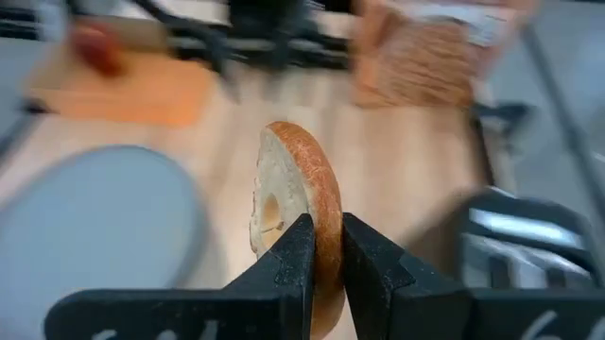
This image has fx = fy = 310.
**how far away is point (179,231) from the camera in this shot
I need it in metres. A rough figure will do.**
0.41

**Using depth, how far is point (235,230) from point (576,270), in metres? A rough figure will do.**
0.35

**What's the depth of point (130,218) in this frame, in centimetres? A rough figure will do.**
42

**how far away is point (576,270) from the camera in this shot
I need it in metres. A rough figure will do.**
0.24

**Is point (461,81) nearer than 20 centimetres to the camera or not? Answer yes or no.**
No.

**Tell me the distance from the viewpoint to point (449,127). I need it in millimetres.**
513

